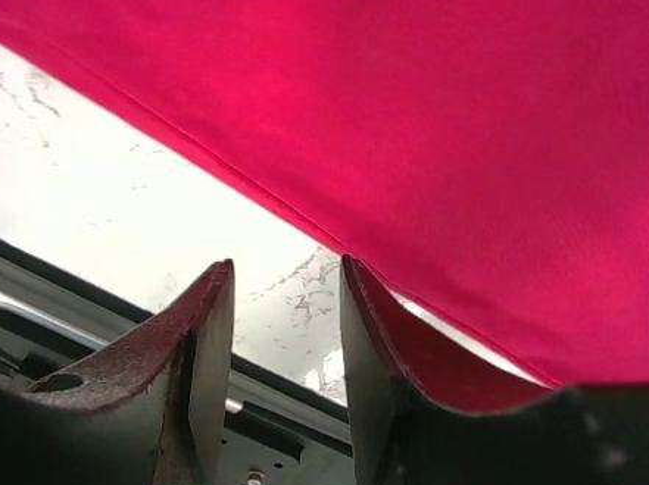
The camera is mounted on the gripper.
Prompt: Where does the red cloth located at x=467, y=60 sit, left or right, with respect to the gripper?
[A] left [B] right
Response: [B]

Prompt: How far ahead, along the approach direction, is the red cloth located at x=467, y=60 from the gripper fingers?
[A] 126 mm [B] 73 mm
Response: [B]

